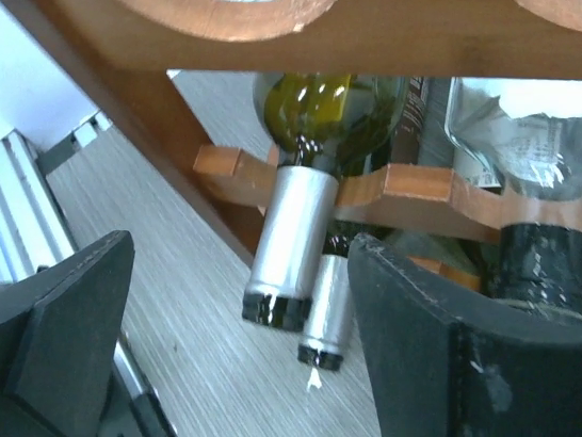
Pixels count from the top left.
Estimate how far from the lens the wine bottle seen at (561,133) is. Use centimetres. 16.8 cm
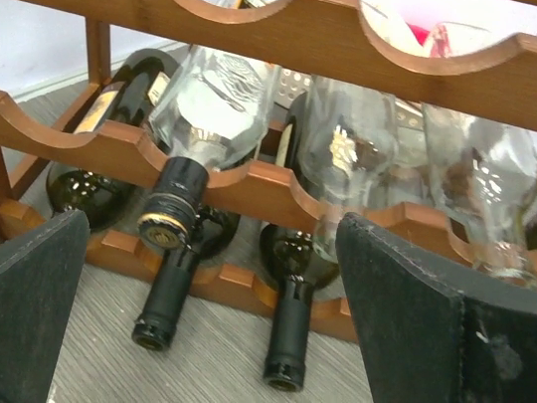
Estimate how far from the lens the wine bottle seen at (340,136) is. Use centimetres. 27.5 cm
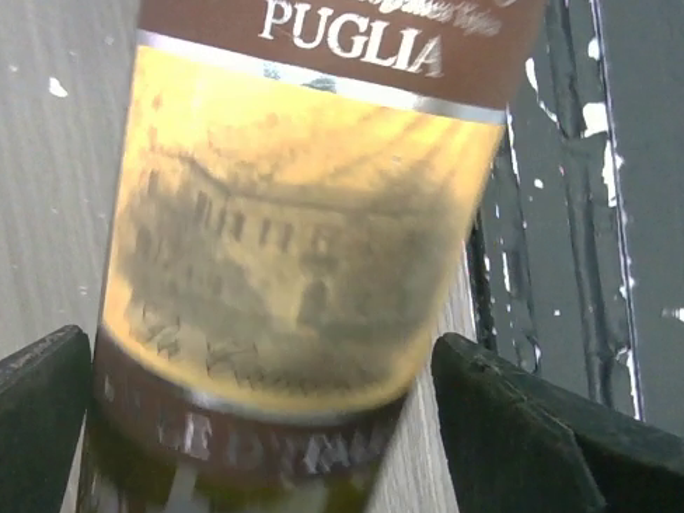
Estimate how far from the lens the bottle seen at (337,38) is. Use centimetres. 8.9 cm
